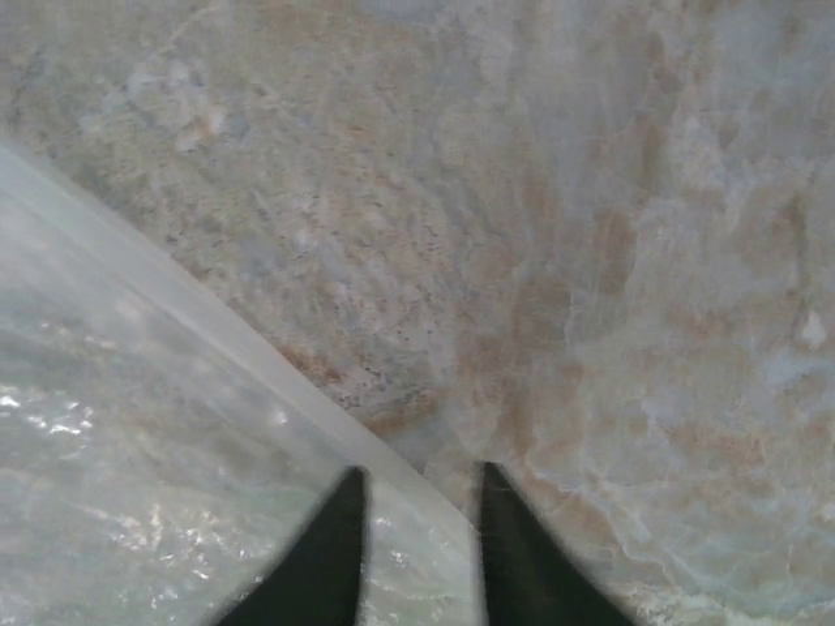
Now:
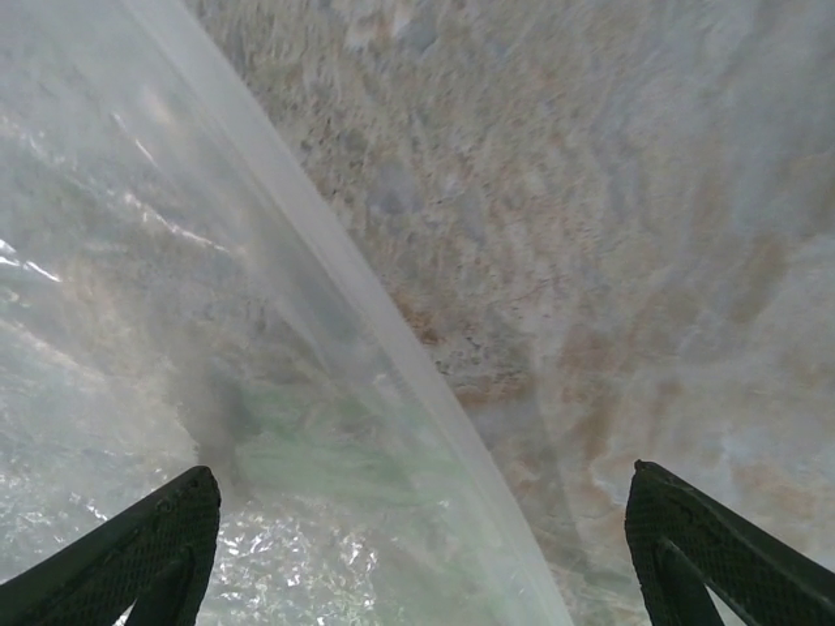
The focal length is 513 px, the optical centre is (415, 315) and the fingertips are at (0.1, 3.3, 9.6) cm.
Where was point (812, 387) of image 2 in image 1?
[707, 336]
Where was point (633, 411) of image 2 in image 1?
[546, 399]
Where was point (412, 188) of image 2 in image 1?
[272, 251]
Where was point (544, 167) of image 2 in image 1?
[380, 205]
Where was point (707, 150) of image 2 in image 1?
[519, 153]
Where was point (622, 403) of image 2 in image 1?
[533, 394]
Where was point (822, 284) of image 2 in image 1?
[675, 241]
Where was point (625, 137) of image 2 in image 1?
[441, 161]
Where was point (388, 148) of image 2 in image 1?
[240, 223]
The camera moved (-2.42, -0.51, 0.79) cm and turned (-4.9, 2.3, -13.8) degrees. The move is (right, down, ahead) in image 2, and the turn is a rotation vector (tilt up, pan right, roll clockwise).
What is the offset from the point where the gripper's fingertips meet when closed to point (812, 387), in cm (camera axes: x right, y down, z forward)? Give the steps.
Same point in image 1: (707, 336)
Lens distortion: small
Without the rotation = (707, 336) rotated by (4.9, -2.3, 13.8) degrees = (671, 357)
Parallax in x = 671 - 812 = -141 px
Pixels from centre = 671 - 415 = 256 px
Depth = (focal length * move right - pixels from centre * move ahead) / parallax = (513 * (-2.42) - 256 * 0.79) / (-141) = (-1241.46 - 202.24) / (-141) = -1443.7 / (-141) = 10.2 cm
Right of the camera = (x - centre x) * depth / focal length = (812 - 415) * 10.2 / 513 = 7.9 cm
Down from the camera = (y - centre y) * depth / focal length = (387 - 315) * 10.2 / 513 = 1.4 cm
Offset = (right, down, depth) - fingertips = (7.9, 1.4, 10.2) - (0.1, 3.3, 9.6) = (7.8, -1.9, 0.6) cm
If I closed now, would that point be between the fingertips? no
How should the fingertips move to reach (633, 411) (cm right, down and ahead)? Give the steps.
Same point in image 1: (546, 399)
Lens distortion: small
Without the rotation = (546, 399) rotated by (4.9, -2.3, 13.8) degrees = (505, 380)
Parallax in x = 505 - 633 = -128 px
Pixels from centre = 505 - 415 = 90 px
Depth = (focal length * move right - pixels from centre * move ahead) / parallax = (513 * (-2.42) - 90 * 0.79) / (-128) = (-1241.46 - 71.1) / (-128) = -1312.56 / (-128) = 10.3 cm
Right of the camera = (x - centre x) * depth / focal length = (633 - 415) * 10.3 / 513 = 4.4 cm
Down from the camera = (y - centre y) * depth / focal length = (411 - 315) * 10.3 / 513 = 1.9 cm
Offset = (right, down, depth) - fingertips = (4.4, 1.9, 10.3) - (0.1, 3.3, 9.6) = (4.3, -1.4, 0.7) cm
If I closed now, would that point be between the fingertips? maybe
